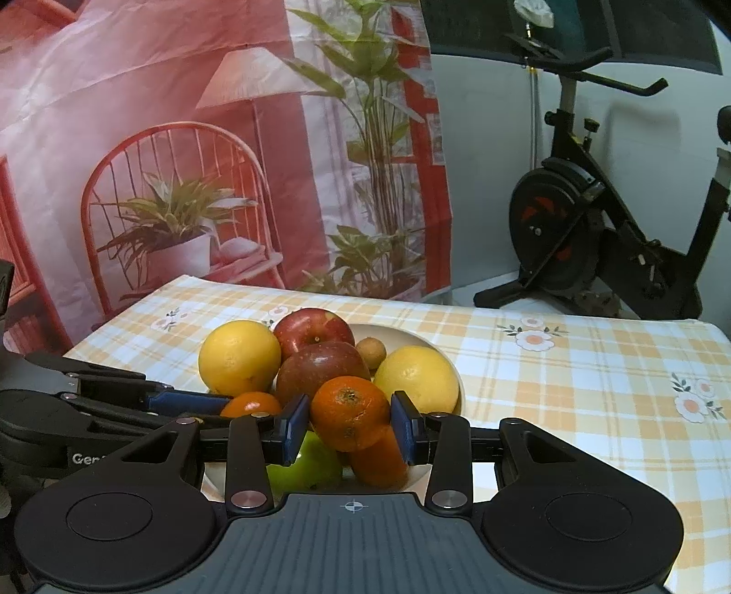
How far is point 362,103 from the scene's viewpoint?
691mm

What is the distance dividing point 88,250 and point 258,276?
0.395 metres

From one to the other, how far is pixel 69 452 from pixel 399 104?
2.959 feet

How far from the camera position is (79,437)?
8.3 cm

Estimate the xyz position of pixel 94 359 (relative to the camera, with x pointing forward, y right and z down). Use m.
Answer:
(0.386, -0.365, 0.058)

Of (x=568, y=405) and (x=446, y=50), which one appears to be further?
(x=446, y=50)

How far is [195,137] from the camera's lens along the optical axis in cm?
56.2

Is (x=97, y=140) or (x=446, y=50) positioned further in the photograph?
(x=446, y=50)

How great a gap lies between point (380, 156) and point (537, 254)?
0.767m

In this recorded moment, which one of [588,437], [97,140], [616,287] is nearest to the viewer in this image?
[588,437]

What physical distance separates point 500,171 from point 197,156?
3.897 feet

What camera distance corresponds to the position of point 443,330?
1.103 ft

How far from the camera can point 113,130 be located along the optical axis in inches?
18.45

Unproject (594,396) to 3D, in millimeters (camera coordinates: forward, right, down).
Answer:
(214, 193, 61)

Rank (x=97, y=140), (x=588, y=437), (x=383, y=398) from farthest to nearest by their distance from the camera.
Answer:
(x=97, y=140)
(x=588, y=437)
(x=383, y=398)

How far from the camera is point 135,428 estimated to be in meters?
0.111

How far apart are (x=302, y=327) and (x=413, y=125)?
29.42 inches

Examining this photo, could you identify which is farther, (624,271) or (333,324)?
(624,271)

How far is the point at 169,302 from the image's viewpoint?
0.516 meters

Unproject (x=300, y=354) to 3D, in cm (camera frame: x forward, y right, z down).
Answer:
(21.0, -3.0, 2.2)

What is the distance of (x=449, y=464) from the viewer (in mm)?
70

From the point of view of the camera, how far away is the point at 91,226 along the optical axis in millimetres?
523

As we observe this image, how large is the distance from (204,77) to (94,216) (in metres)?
0.355
